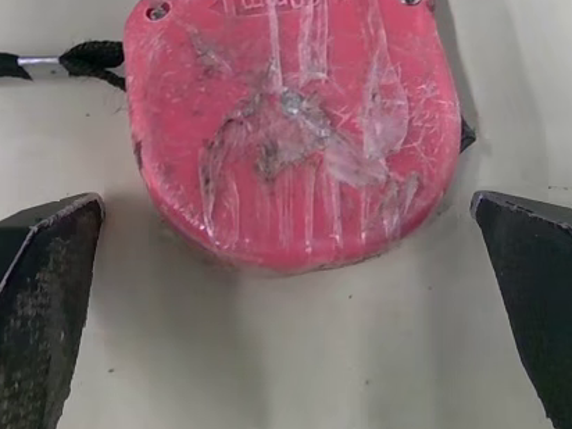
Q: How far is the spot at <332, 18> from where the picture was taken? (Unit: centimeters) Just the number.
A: 9.5
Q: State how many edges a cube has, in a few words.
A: Twelve edges
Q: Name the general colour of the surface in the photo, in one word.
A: White
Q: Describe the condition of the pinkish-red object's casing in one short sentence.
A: The casing is scuffed and dirty, with scratches and smears.
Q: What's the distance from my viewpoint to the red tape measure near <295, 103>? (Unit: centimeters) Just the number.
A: 9.0
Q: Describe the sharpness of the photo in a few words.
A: Slightly soft and blurry
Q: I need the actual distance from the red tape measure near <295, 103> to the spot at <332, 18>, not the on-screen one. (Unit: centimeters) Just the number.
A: 1.8
